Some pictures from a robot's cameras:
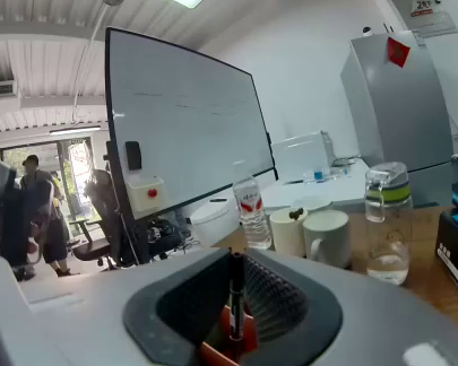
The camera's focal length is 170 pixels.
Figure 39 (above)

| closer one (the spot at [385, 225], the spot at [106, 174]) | The spot at [385, 225]. |
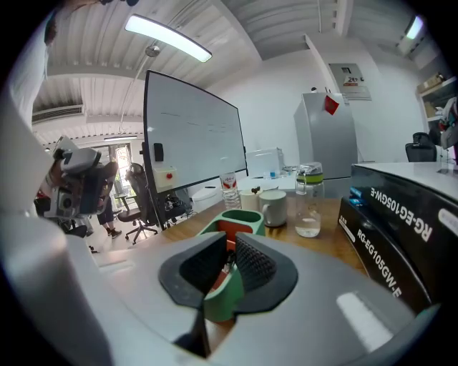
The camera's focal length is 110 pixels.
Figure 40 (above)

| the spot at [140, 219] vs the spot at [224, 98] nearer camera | The spot at [140, 219]. |
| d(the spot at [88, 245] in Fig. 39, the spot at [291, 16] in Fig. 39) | 3.44 meters. |
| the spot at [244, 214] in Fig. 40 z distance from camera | 0.23 meters. |
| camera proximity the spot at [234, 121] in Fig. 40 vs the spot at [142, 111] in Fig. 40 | The spot at [234, 121] in Fig. 40. |
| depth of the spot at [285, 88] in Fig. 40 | 1.28 meters. |
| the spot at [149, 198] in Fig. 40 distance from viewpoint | 1.14 meters. |
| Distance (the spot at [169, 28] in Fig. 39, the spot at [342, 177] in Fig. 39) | 2.78 meters. |
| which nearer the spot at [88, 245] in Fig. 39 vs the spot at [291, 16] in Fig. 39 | The spot at [291, 16] in Fig. 39. |
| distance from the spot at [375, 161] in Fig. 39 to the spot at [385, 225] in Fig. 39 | 1.08 meters. |
